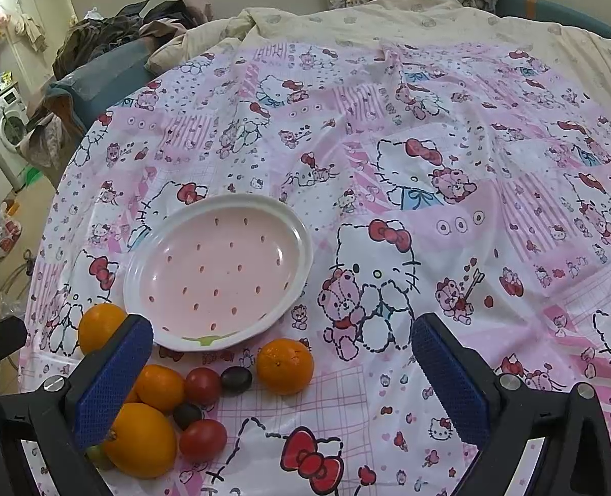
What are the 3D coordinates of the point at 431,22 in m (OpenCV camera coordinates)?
(0.475, -0.799, 0.852)

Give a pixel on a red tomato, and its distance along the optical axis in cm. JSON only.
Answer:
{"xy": [202, 440], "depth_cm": 18.6}

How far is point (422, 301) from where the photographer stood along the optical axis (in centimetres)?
25.9

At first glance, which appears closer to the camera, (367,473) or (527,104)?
(367,473)

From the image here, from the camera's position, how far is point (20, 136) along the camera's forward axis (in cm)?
163.8

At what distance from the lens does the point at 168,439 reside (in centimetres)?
18.2

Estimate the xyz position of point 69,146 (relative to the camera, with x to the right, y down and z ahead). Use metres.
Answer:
(-0.640, -0.268, 0.644)

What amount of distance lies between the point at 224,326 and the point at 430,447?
0.200 meters

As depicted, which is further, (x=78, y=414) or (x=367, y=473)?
(x=367, y=473)

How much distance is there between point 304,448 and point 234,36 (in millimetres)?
1049

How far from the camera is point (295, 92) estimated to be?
0.559 meters

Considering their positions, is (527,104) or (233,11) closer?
(527,104)

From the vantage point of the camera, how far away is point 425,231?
29.5cm

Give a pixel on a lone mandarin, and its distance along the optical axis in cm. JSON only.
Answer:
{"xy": [285, 366], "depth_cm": 21.1}

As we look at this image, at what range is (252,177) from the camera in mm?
391

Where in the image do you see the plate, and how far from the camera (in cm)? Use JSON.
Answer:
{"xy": [295, 281], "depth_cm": 27.6}

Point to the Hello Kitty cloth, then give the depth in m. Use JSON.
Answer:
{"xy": [473, 195], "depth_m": 0.307}

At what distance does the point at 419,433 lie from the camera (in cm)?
17.6

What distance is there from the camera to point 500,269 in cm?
25.3

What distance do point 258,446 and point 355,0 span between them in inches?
62.93

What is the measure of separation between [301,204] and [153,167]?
0.843ft
